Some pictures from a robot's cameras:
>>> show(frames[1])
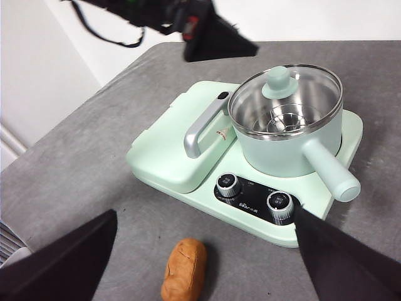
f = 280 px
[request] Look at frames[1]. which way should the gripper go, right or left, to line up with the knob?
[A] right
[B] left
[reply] A
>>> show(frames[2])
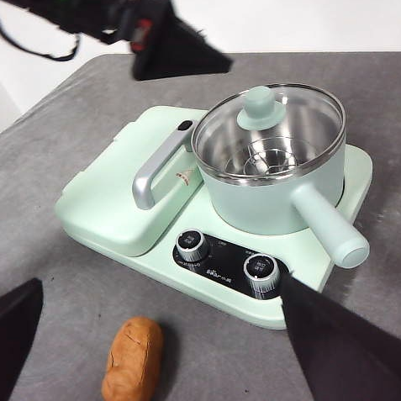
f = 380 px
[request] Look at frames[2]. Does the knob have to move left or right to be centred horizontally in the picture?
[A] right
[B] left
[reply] B
